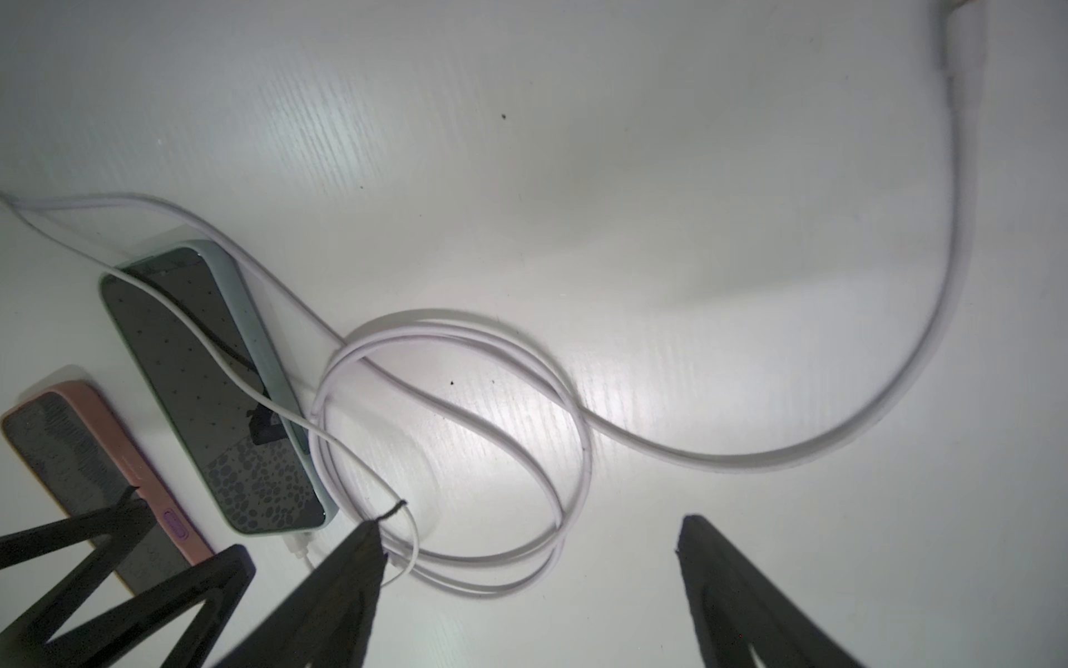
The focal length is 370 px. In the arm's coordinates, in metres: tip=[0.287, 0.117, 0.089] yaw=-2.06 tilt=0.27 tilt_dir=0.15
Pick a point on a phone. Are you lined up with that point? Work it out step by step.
Phone: pixel (246, 448)
Where the gripper would land: (558, 407)
Error right in the picture: about -0.169 m
Error up in the picture: about -0.038 m
Picture right, in the arm's axes = (cos(yaw), sin(yaw)) = (cos(-2.06), sin(-2.06)) = (-0.470, -0.883)
Picture up, in the arm's axes = (-sin(yaw), cos(yaw)) = (0.883, -0.470)
Move = error right * picture right + error up * picture up = -0.169 * (-0.470, -0.883) + (-0.038) * (0.883, -0.470) = (0.046, 0.167) m
Goal = tip + move = (0.287, 0.117) + (0.046, 0.167) = (0.333, 0.284) m
Distance to move = sqrt(0.046^2 + 0.167^2) = 0.173 m
Lined up (within 0.02 m)? 0.173 >= 0.02, so no
